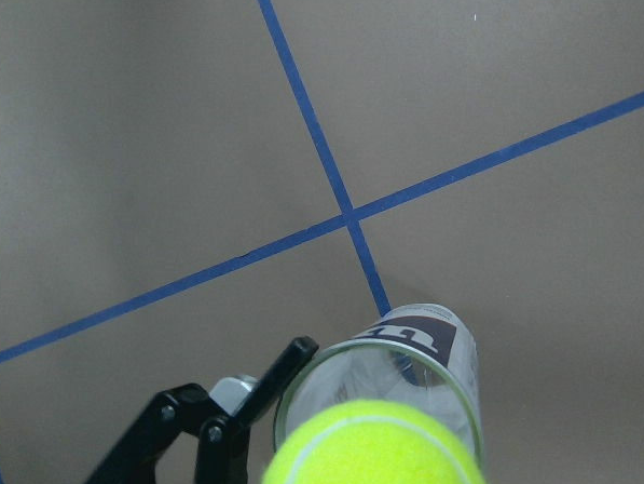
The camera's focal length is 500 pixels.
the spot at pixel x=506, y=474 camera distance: 36.6 centimetres
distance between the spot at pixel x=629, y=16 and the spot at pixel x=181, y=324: 41.9 centimetres
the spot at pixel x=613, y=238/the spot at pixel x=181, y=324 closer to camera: the spot at pixel x=613, y=238
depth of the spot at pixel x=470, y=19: 37.7 centimetres
